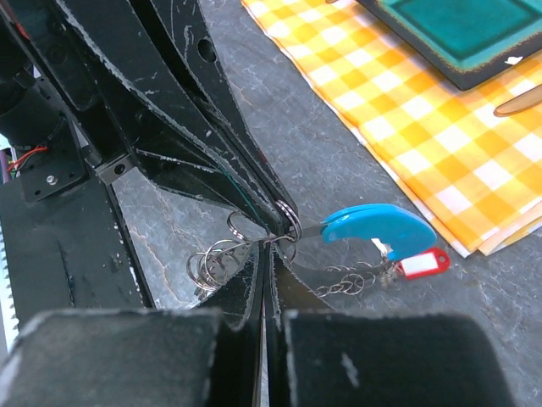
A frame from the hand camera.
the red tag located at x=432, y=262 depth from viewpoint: 281 millimetres
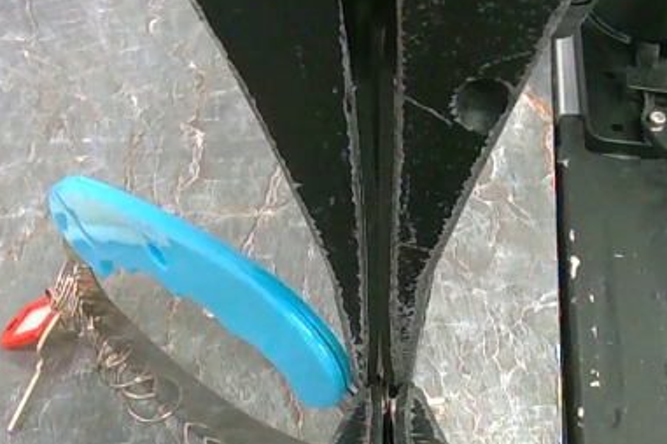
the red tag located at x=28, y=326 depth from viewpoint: 279 millimetres
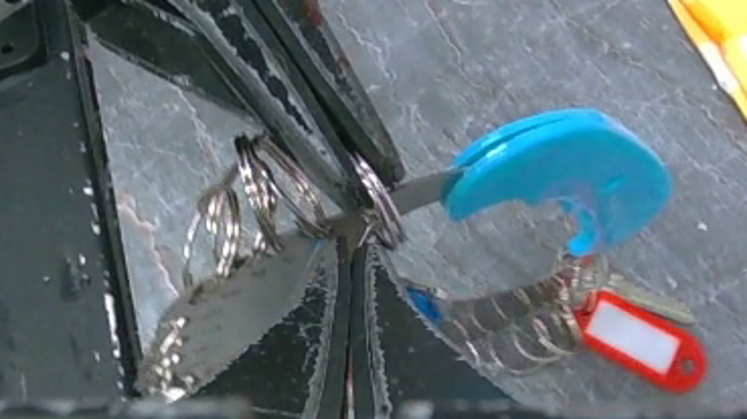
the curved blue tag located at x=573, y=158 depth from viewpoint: 161 millimetres
